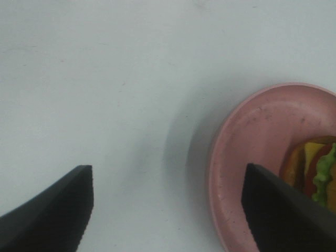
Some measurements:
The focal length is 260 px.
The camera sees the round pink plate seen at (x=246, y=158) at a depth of 27.3 centimeters.
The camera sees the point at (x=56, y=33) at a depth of 25.1 centimeters.
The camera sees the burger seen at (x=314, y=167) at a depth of 23.3 centimeters.
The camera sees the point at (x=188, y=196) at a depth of 26.1 centimeters.
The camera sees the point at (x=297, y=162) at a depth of 25.5 centimeters.
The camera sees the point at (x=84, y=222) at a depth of 10.8 centimeters.
